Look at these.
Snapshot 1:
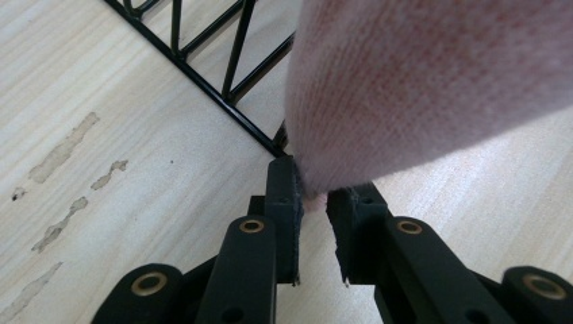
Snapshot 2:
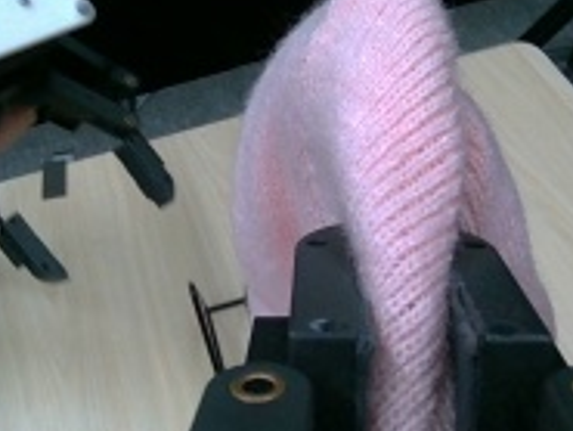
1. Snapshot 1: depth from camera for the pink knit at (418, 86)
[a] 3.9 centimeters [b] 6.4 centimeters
[a]
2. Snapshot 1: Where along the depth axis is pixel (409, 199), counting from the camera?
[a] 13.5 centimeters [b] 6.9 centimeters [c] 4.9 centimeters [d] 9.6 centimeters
[a]
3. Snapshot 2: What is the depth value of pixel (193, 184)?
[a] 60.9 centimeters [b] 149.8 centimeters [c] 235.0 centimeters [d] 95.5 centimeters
[a]
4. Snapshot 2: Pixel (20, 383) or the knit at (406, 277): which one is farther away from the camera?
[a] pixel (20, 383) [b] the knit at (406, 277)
[a]
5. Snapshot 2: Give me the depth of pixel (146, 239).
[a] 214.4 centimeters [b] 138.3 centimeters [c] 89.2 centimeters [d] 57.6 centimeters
[d]
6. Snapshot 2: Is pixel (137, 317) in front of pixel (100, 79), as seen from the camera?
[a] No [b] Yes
[a]
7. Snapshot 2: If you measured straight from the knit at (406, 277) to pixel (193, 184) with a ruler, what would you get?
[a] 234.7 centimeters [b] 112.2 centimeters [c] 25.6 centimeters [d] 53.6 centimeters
[d]
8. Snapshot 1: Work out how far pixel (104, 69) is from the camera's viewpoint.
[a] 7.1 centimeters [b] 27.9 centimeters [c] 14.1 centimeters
[c]
